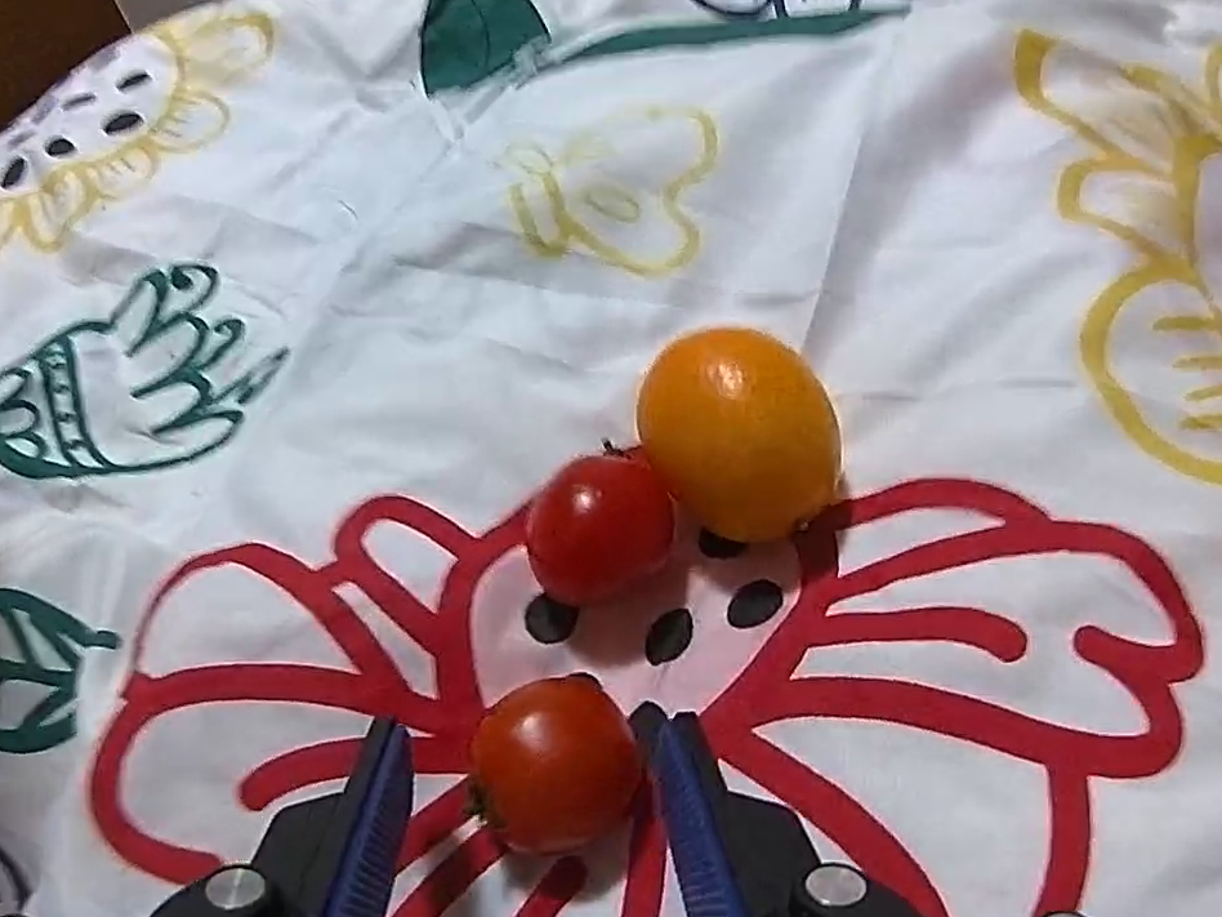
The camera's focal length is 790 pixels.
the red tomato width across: 0.026 meters
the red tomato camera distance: 0.116 meters
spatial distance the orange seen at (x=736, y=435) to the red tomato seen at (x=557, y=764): 0.067 meters
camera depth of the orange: 0.141 meters
